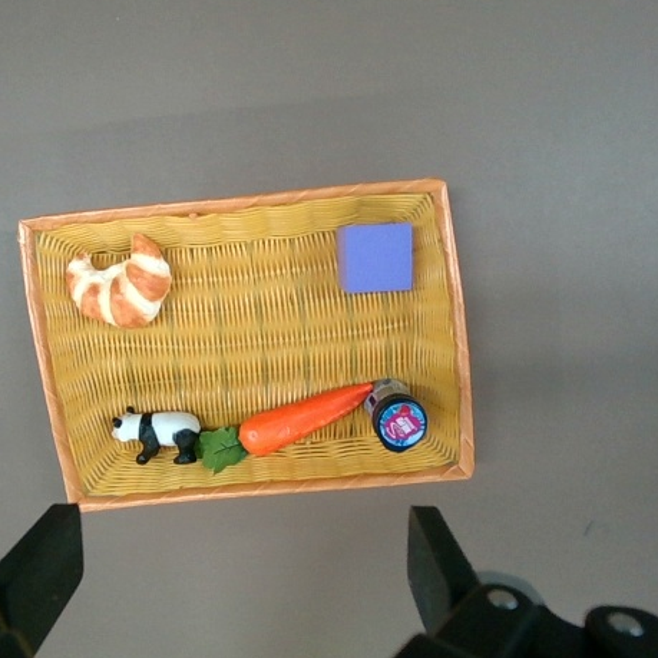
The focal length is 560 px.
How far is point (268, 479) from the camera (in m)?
0.542
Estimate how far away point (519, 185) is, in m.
0.560
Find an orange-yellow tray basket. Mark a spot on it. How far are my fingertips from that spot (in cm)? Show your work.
Where the fingertips would meet: at (244, 538), depth ≈ 16.4 cm
Orange-yellow tray basket: at (48, 351), depth ≈ 52.5 cm
Forward = object depth − fingertip depth = 52.5 − 16.4 = 36.1 cm
Right of the fingertips ≈ -20.9 cm
Down from the fingertips ≈ -4.0 cm
Total distance = √(forward² + right² + down²) = √(36.1² + (-20.9)² + (-4.0)²) = 41.9 cm
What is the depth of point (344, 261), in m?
0.513
